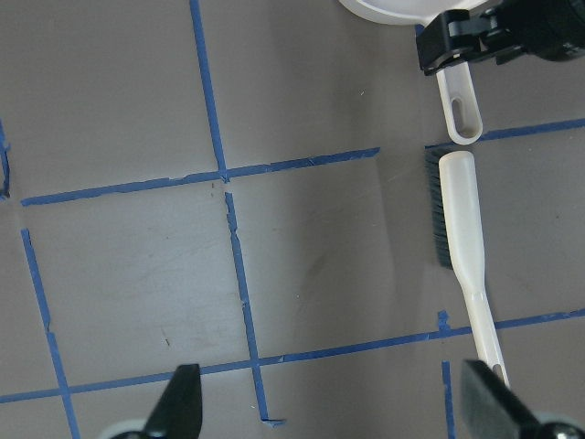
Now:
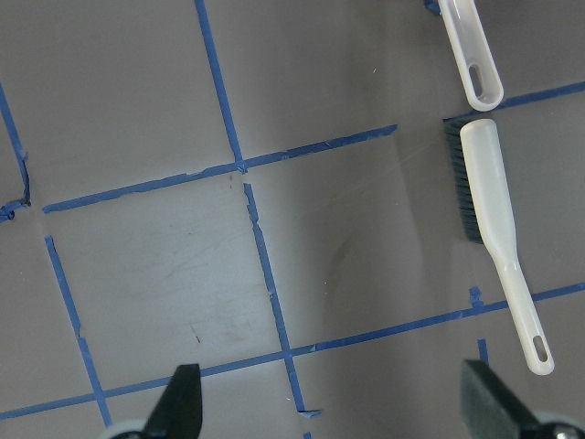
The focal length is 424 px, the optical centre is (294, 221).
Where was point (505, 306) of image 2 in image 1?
[469, 332]
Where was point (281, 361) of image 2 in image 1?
[249, 370]
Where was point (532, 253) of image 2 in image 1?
[500, 282]
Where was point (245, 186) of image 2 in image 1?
[226, 195]
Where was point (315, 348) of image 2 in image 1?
[283, 359]
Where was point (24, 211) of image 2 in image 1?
[2, 203]
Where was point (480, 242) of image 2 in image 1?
[450, 268]
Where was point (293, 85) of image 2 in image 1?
[282, 100]
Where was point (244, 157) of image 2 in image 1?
[227, 167]
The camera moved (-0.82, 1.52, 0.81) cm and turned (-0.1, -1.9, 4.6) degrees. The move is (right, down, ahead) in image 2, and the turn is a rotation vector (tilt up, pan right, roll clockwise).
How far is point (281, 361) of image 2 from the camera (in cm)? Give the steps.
In image 1: (249, 370)
Lens distortion: small
Without the rotation = (249, 370) rotated by (0.1, 1.9, -4.6) degrees = (275, 371)
Shift in y = 371 - 361 = 10 px
Pixels from centre = 371 - 221 = 150 px
Depth = (focal length × move down - pixels from centre × move ahead) / shift = (424 × 1.52 - 150 × 0.81) / 10 = (644.48 - 121.5) / 10 = 522.98 / 10 = 52.3 cm
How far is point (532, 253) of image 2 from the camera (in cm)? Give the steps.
In image 1: (500, 282)
Lens distortion: small
Without the rotation = (500, 282) rotated by (0.1, 1.9, -4.6) degrees = (522, 265)
Shift in y = 265 - 253 = 12 px
Pixels from centre = 265 - 221 = 44 px
Depth = (focal length × move down - pixels from centre × move ahead) / shift = (424 × 1.52 - 44 × 0.81) / 12 = (644.48 - 35.64) / 12 = 608.84 / 12 = 50.7 cm
